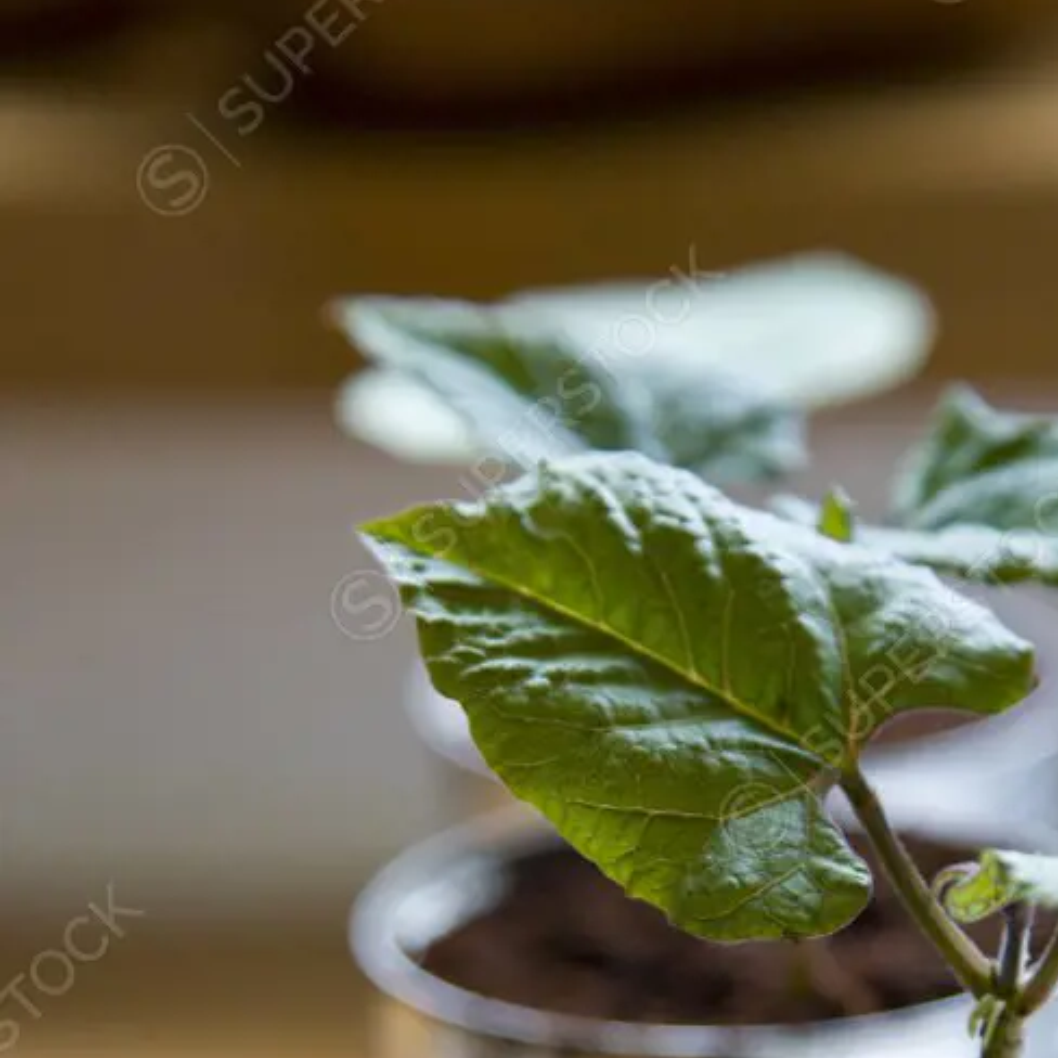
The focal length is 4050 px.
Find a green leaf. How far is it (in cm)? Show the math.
Pixel: (686, 677)
Edges: (367, 536), (1000, 710)
Size in pixels = √((1000 - 367)² + (710 - 536)²) = 656 px
Actual size ≈ 5.4 cm
Depth = focal length · actual size / size in pixels = 4050 · 5.4 / 656 = 33.3 cm
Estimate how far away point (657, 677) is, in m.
0.338
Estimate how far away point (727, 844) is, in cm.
33.4
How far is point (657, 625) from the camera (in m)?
0.336
